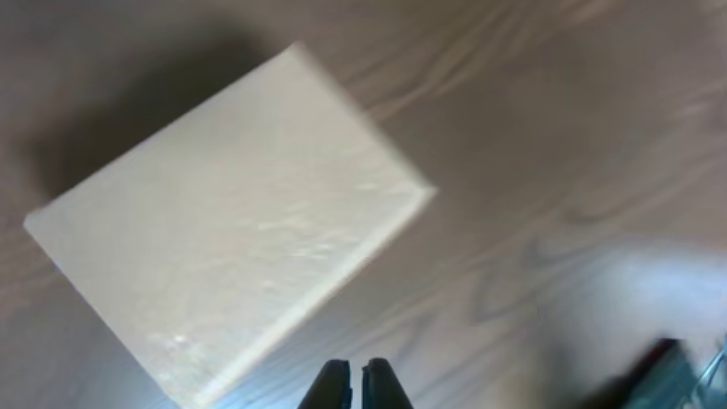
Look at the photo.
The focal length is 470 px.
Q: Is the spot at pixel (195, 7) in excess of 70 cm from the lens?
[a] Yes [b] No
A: [b]
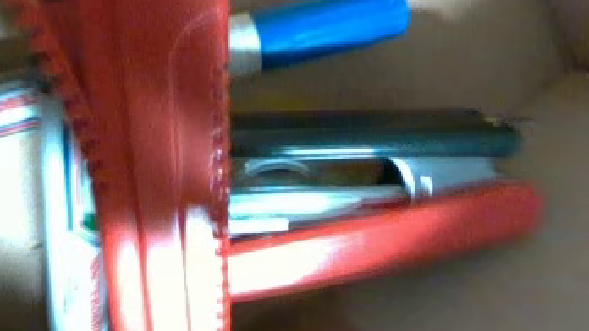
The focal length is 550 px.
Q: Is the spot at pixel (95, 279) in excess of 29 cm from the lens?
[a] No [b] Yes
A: [a]
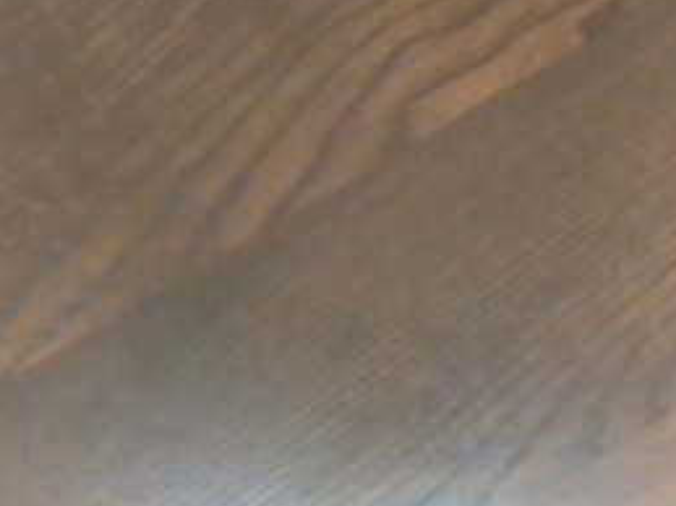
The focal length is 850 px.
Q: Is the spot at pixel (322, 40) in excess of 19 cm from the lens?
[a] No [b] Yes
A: [b]
